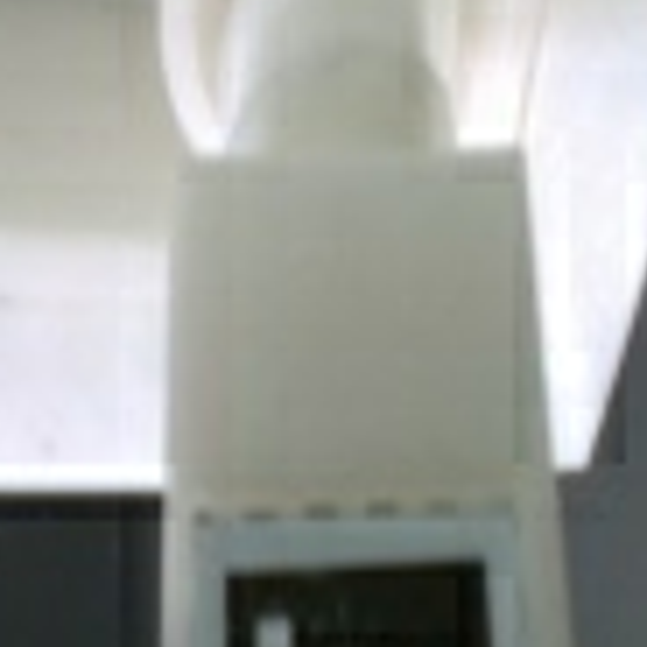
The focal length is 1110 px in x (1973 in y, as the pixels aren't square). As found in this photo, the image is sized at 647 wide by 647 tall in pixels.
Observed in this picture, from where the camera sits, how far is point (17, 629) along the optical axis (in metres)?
0.21

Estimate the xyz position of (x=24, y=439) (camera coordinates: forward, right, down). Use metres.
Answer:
(0.148, -0.040, 0.009)

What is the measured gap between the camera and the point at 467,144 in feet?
0.44

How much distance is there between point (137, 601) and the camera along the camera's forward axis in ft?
0.70

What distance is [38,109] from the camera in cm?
14.4

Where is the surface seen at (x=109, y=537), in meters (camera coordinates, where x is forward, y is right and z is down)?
(0.204, -0.040, 0.022)

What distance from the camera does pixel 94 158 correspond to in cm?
14.2

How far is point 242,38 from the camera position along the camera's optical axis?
111mm

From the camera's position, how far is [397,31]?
0.319 feet

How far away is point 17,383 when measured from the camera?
0.14 meters

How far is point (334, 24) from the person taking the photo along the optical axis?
0.10 metres
